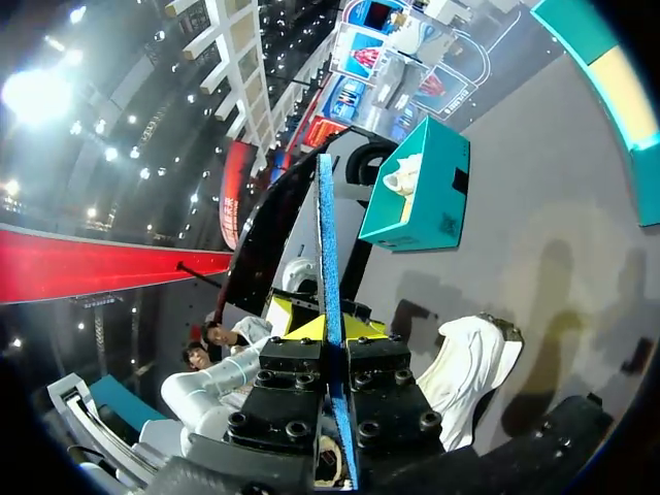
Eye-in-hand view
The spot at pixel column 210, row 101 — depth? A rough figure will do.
Around 4.42 m.

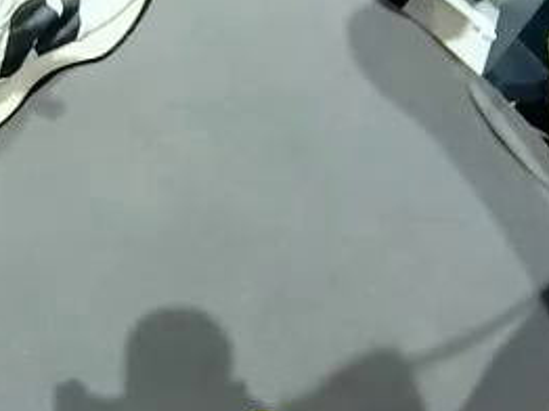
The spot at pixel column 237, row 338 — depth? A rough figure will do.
Around 0.30 m.

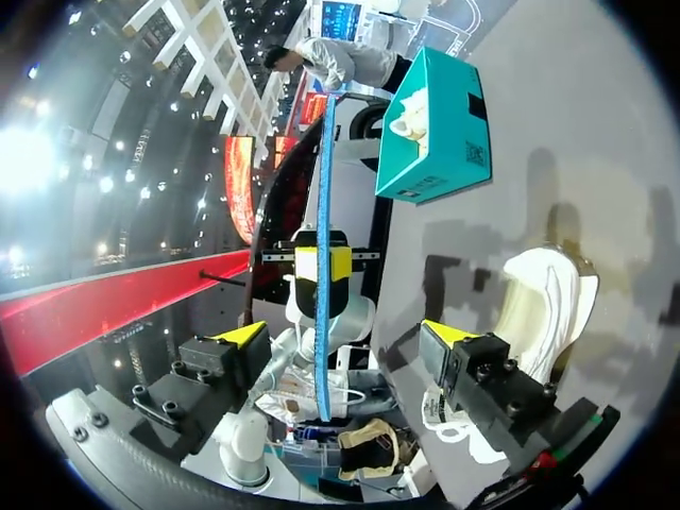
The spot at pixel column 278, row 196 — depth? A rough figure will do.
Around 2.63 m.

